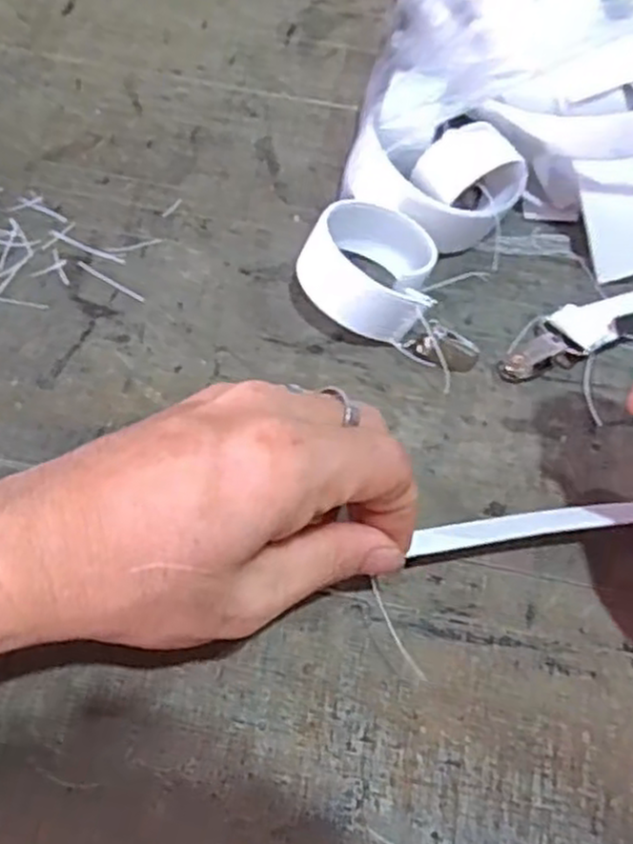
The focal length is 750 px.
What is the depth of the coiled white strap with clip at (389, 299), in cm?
32.2
